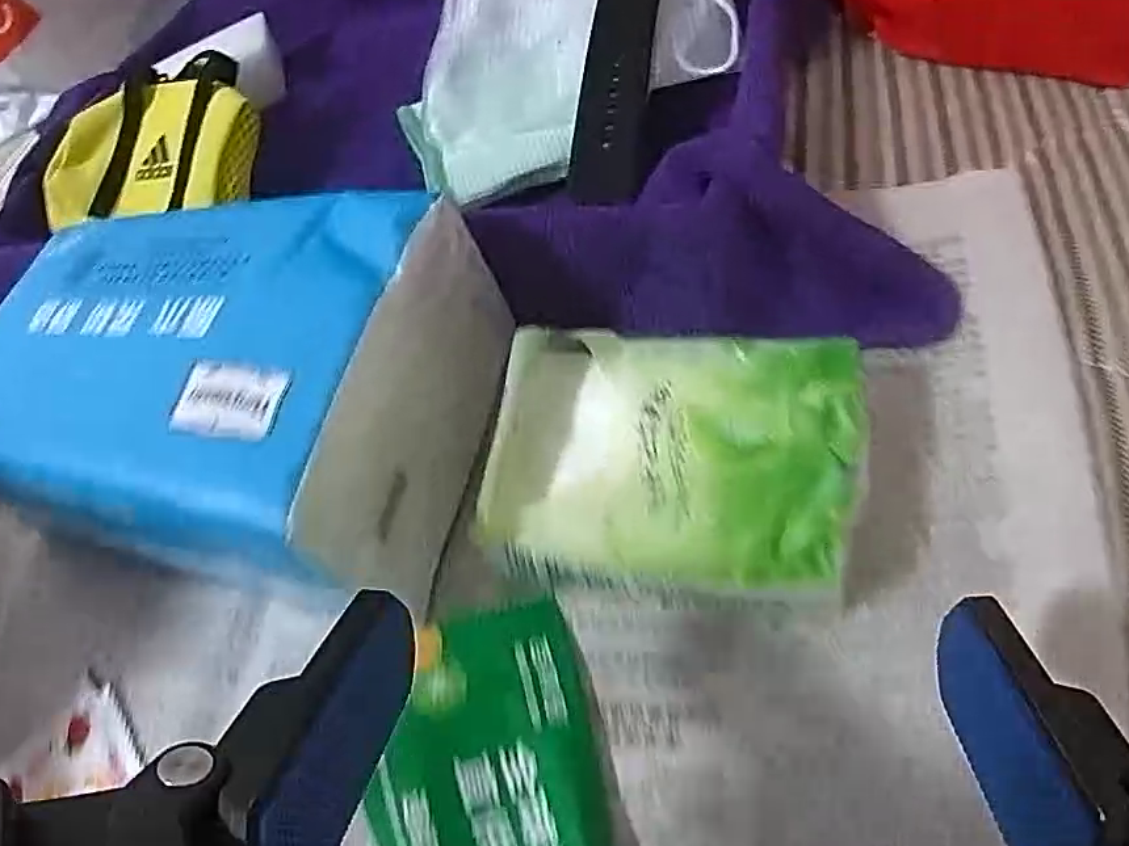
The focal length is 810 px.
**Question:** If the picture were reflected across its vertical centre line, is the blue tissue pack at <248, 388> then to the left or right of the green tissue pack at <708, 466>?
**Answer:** right

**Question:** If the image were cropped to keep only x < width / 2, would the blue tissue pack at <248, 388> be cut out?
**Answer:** no

